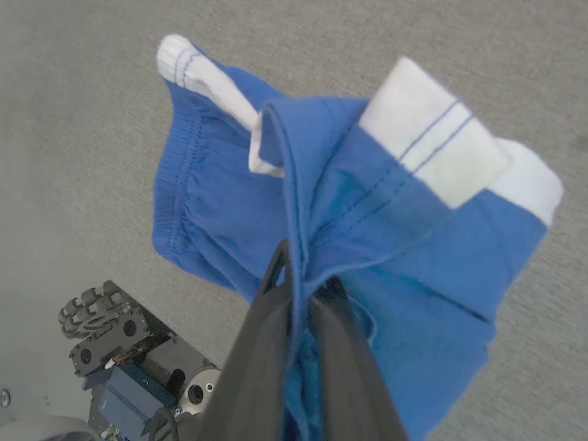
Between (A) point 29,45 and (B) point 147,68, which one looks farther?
(A) point 29,45

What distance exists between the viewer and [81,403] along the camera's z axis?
629 millimetres

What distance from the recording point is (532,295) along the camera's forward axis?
13.8 centimetres

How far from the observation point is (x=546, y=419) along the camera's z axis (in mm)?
135

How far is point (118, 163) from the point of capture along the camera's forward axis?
0.22 m

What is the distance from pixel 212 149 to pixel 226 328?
111mm

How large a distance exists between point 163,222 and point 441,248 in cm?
15.3

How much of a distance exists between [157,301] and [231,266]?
7.5 cm

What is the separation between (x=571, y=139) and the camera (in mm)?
136

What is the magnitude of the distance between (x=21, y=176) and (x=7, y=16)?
164mm

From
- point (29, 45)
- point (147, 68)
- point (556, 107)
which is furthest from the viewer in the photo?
point (29, 45)

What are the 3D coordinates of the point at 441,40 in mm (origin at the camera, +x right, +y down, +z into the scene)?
(76, -93, 155)

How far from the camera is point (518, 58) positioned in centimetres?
14.4

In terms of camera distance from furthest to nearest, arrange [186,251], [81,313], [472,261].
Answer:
[81,313] → [186,251] → [472,261]

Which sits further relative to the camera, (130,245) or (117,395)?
(117,395)

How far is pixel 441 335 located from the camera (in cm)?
10.1

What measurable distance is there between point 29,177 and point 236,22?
22.7 cm

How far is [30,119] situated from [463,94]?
335 mm

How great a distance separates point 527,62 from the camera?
143 mm

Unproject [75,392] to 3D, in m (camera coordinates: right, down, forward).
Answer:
(-0.478, 0.377, 0.636)

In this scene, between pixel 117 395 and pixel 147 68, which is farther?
pixel 117 395

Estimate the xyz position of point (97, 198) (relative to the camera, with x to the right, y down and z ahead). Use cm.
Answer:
(-15.2, -1.7, 22.8)

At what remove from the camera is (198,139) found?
16.9 cm
